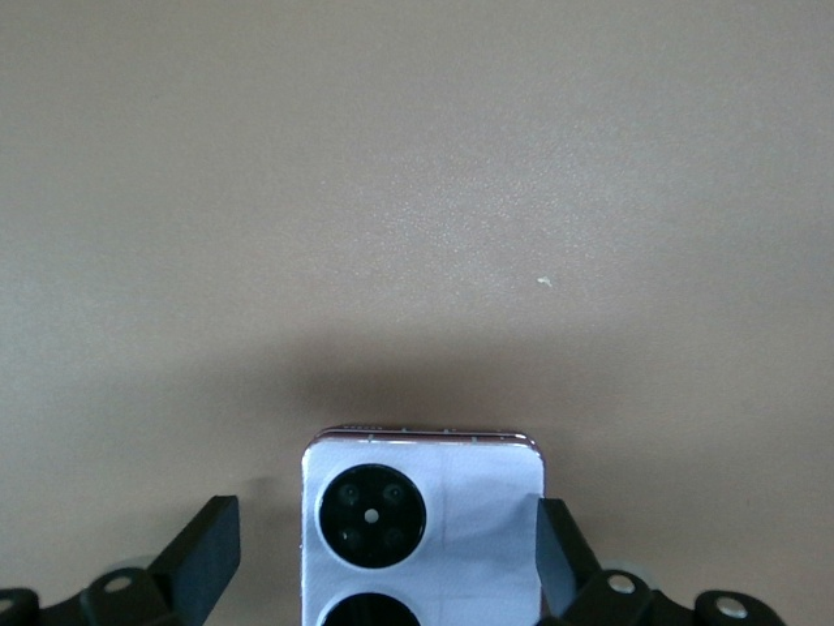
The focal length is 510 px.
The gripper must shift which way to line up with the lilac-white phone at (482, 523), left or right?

Right.

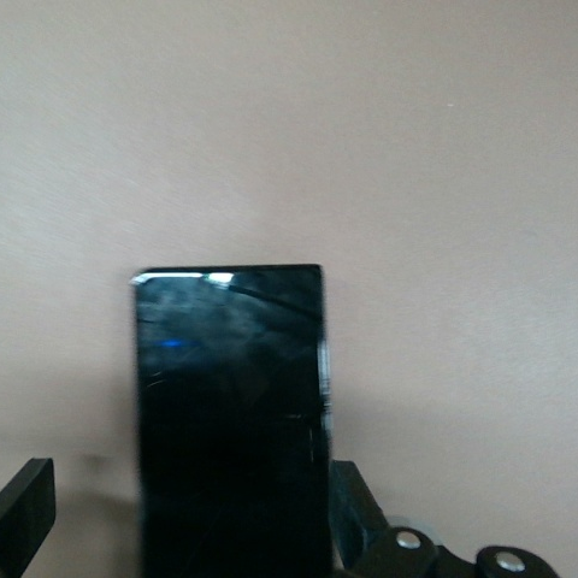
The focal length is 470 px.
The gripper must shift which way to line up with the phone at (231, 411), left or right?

Right.

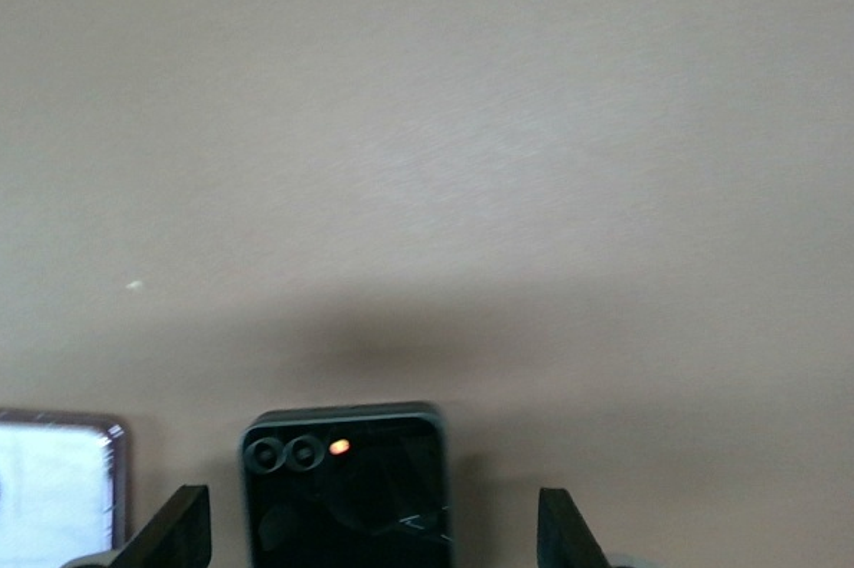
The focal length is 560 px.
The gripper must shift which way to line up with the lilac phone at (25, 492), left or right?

Left.

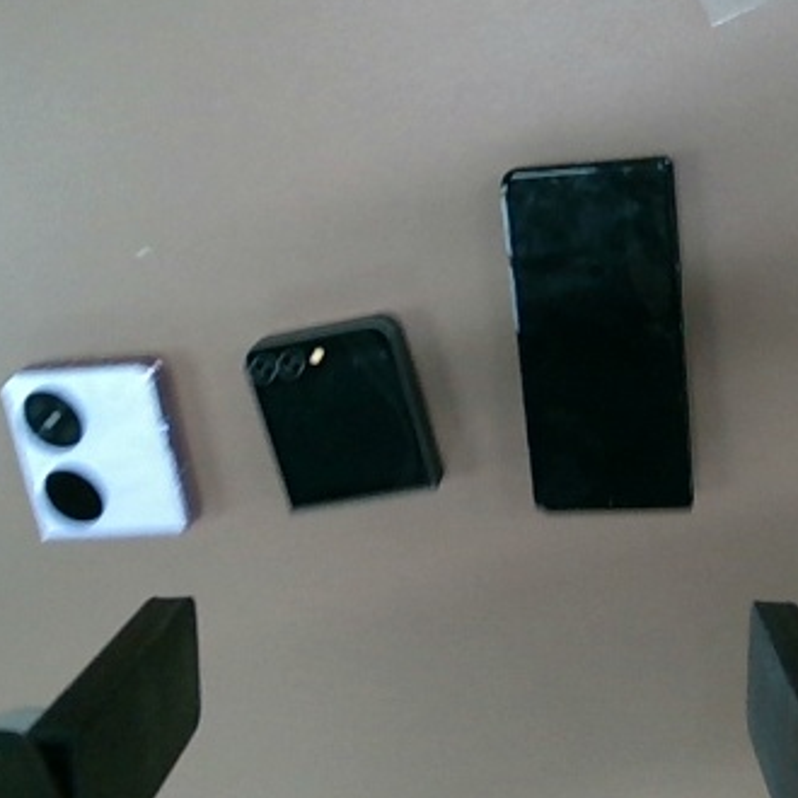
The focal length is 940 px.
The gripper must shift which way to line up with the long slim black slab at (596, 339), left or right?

Right.

